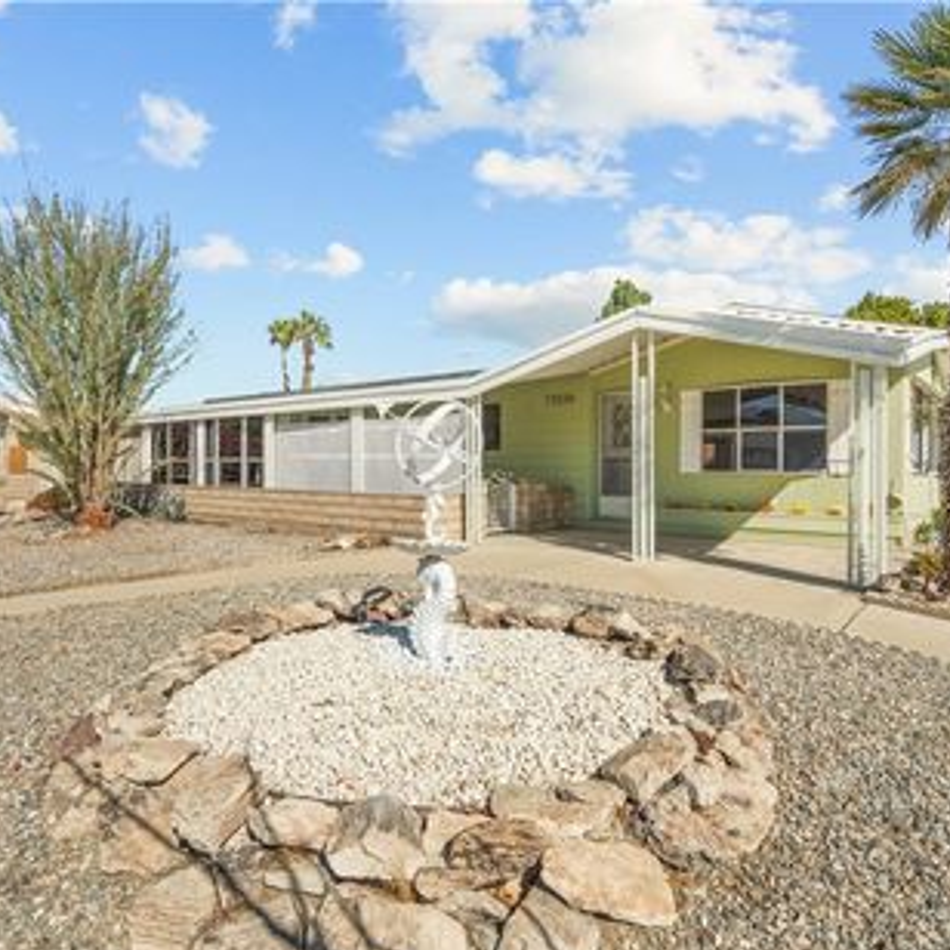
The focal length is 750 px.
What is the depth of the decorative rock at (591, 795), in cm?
322.5
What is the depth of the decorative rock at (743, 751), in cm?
363.1
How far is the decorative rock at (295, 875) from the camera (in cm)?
288.1
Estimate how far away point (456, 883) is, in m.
2.822
